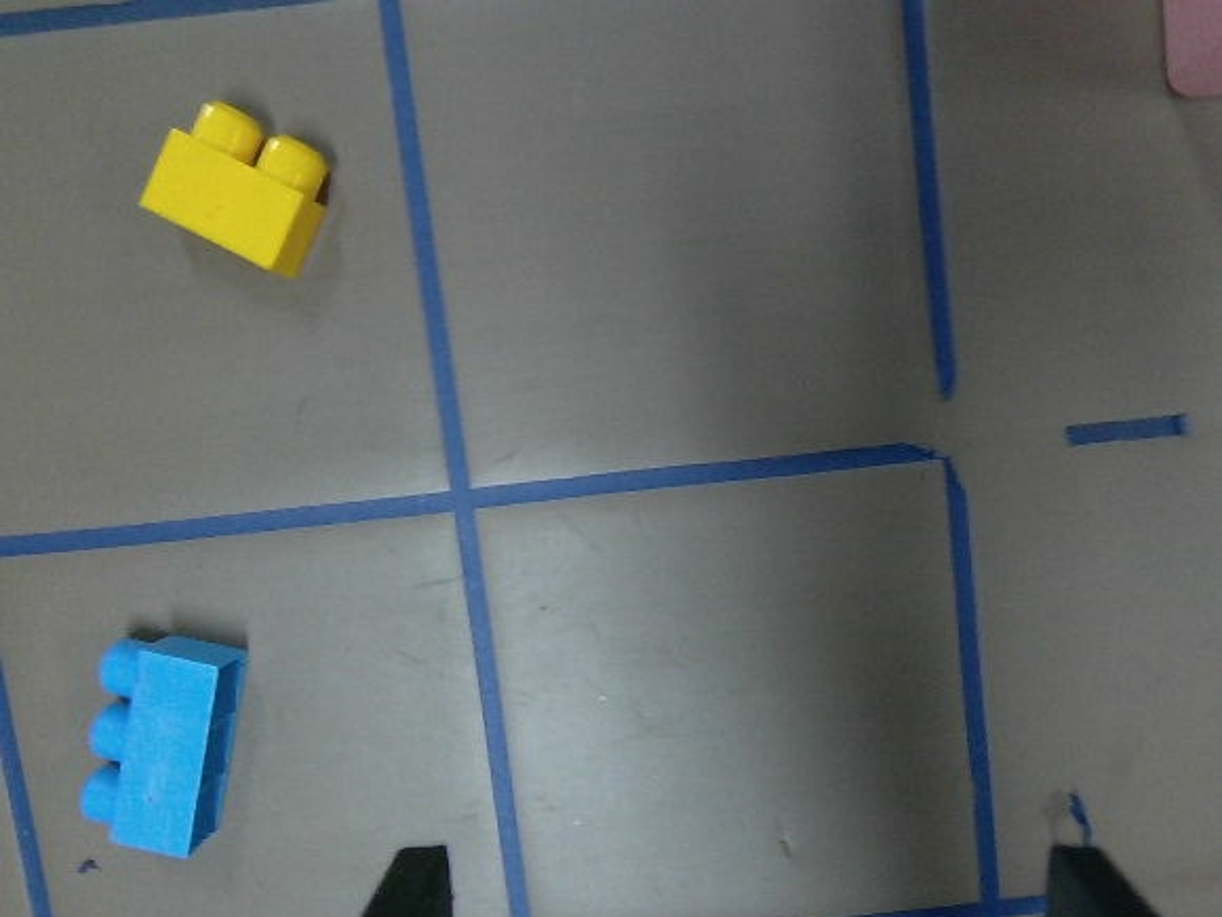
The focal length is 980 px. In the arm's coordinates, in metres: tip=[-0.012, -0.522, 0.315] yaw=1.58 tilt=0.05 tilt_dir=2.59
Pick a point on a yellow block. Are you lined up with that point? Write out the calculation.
Yellow block: at (260, 211)
Where the gripper would land: (691, 583)
Error right in the image: about -0.187 m
Error up in the image: about 0.174 m
Image right, in the arm's axes = (cos(yaw), sin(yaw)) = (cos(1.58), sin(1.58)) = (-0.009, 1.000)
Image up, in the arm's axes = (-sin(yaw), cos(yaw)) = (-1.000, -0.009)
Move = error right * image right + error up * image up = -0.187 * (-0.009, 1.000) + 0.174 * (-1.000, -0.009) = (-0.172, -0.189) m
New position = tip + move = (-0.012, -0.522) + (-0.172, -0.189) = (-0.184, -0.711) m
Distance to move = sqrt((-0.172)^2 + (-0.189)^2) = 0.256 m
Lined up (within 0.02 m)? 0.256 >= 0.02, so no
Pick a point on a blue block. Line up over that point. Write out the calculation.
Blue block: at (165, 736)
Where the gripper would land: (691, 583)
Error right in the image: about -0.246 m
Error up in the image: about -0.062 m
Image right, in the arm's axes = (cos(yaw), sin(yaw)) = (cos(1.58), sin(1.58)) = (-0.009, 1.000)
Image up, in the arm's axes = (-sin(yaw), cos(yaw)) = (-1.000, -0.009)
Move = error right * image right + error up * image up = -0.246 * (-0.009, 1.000) + (-0.062) * (-1.000, -0.009) = (0.064, -0.245) m
New position = tip + move = (-0.012, -0.522) + (0.064, -0.245) = (0.052, -0.767) m
Distance to move = sqrt(0.064^2 + (-0.245)^2) = 0.253 m
Lined up before moving (within 0.02 m)? 0.253 >= 0.02, so no
